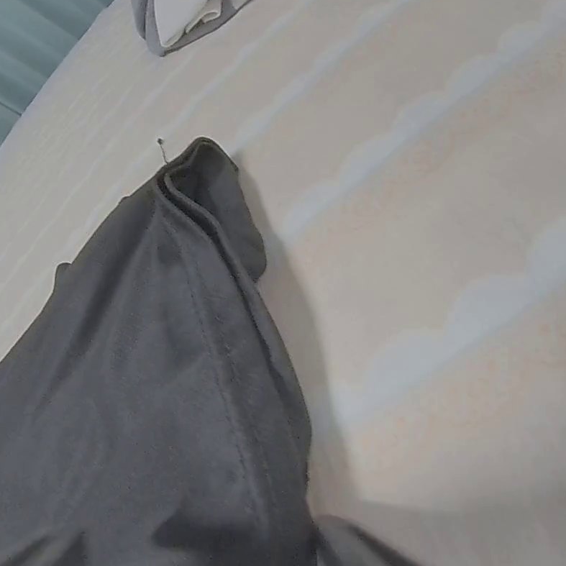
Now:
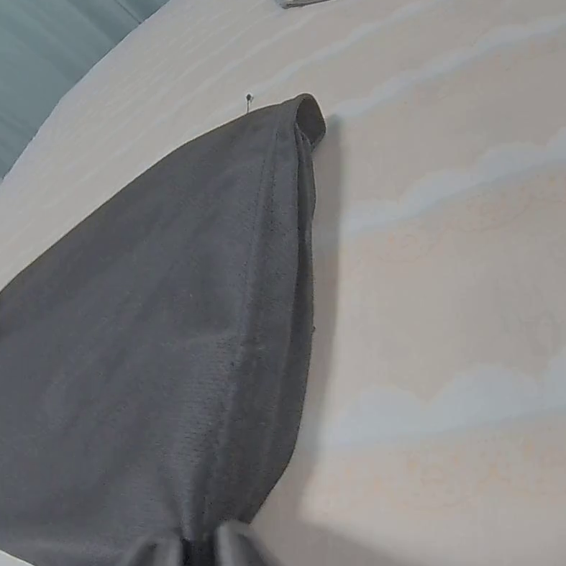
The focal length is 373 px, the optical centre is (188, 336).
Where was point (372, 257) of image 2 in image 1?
[336, 233]
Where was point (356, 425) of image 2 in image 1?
[388, 379]
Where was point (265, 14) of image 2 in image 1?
[145, 66]
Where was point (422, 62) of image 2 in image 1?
[310, 60]
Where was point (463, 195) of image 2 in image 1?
[393, 154]
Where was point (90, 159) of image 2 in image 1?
[16, 247]
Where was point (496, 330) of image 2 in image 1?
[471, 248]
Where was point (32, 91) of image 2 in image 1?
out of view
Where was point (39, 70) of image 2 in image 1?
out of view
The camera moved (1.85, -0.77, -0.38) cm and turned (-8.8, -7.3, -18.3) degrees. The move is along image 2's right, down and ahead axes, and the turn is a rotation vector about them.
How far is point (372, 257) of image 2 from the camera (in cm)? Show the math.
In image 1: (336, 233)
Lens distortion: too large to triangulate
Depth by eye ≈ 11.8 cm
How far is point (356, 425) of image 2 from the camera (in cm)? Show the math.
In image 1: (388, 379)
Lens distortion: too large to triangulate
Depth by eye ≈ 9.9 cm
